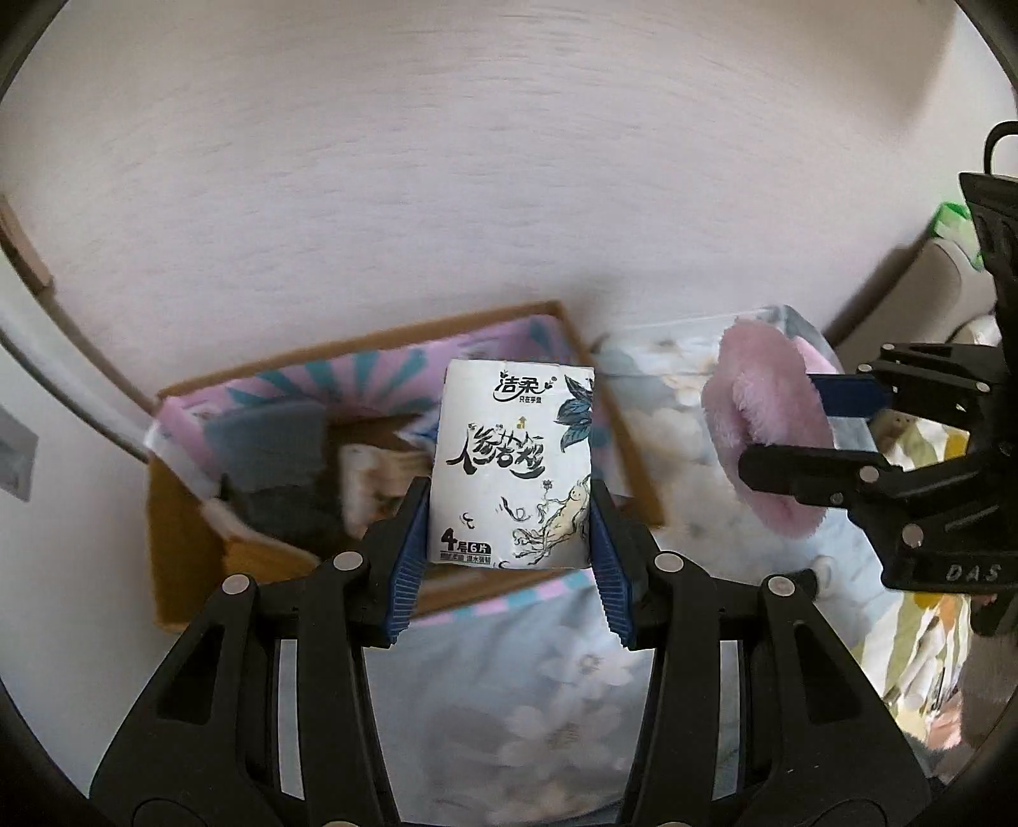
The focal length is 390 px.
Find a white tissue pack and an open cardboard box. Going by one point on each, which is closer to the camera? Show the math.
White tissue pack: pixel (514, 468), depth ≈ 11.6 cm
Open cardboard box: pixel (191, 541), depth ≈ 21.5 cm
Comparison: 11.6 < 21.5
Closer to the camera: white tissue pack
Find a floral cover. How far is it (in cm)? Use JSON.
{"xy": [509, 713], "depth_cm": 23.0}
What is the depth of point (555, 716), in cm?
23.0
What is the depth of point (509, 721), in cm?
22.6
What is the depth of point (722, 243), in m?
0.276
